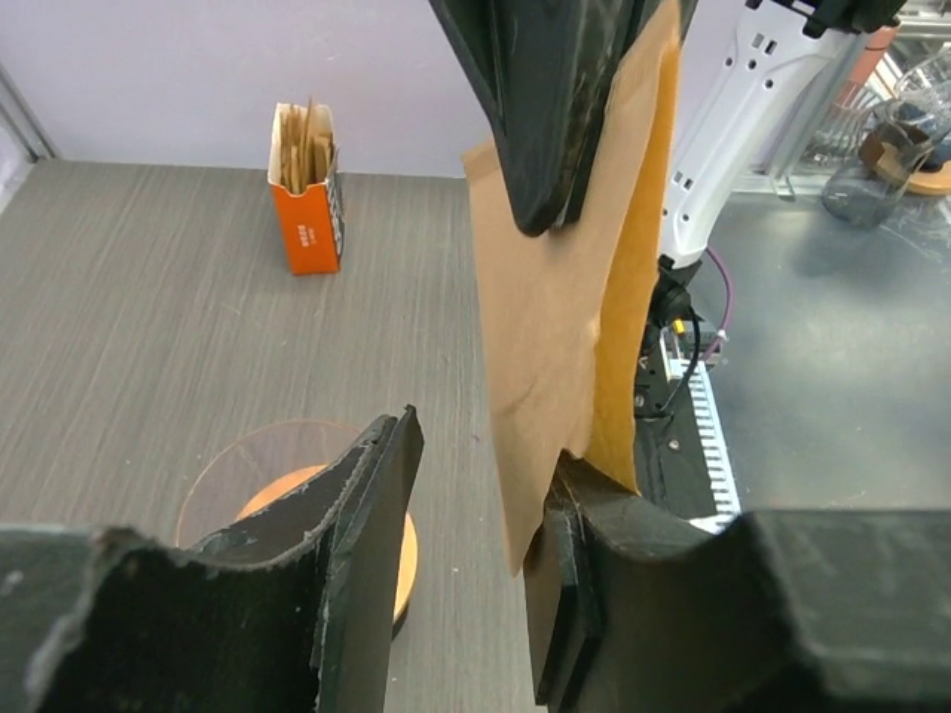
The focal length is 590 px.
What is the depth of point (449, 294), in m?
0.665
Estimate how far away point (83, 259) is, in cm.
67.5
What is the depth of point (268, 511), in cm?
8.6
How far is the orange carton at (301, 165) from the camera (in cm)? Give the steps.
True size ≈ 17.7 cm
Opposite edges: (297, 107), (311, 271)
Apparent size = sqrt((311 - 297)^2 + (271 - 107)^2) = 165 px
Distance = focal length * true size / apparent size = 590 * 17.7 / 165 = 63.3 cm
